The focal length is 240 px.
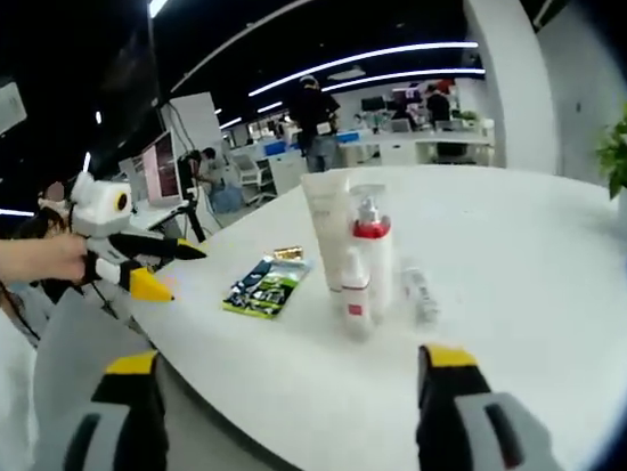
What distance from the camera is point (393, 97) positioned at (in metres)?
4.128

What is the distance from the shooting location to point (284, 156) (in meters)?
2.998

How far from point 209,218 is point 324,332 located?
214.5cm

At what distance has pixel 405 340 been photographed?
9.79 inches

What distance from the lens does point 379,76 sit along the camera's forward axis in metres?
4.378

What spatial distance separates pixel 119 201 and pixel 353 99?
228.18 inches

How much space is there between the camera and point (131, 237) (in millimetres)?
243

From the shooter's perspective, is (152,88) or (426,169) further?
(426,169)

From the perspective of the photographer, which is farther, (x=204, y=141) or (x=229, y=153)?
(x=204, y=141)

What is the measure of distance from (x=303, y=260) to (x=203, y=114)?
4.891m

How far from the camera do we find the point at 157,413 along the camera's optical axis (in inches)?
2.13

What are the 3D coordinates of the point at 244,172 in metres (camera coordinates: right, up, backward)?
(-1.065, 0.995, -3.557)

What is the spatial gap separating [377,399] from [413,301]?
0.500 ft

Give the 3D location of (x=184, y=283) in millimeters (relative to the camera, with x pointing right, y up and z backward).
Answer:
(-293, -108, -480)

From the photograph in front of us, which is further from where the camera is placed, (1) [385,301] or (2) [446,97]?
(2) [446,97]

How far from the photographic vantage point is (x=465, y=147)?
2477 millimetres

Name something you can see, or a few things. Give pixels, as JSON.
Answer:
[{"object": "small clear bottle", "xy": [421, 291]}]

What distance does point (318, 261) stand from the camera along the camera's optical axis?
0.454 metres
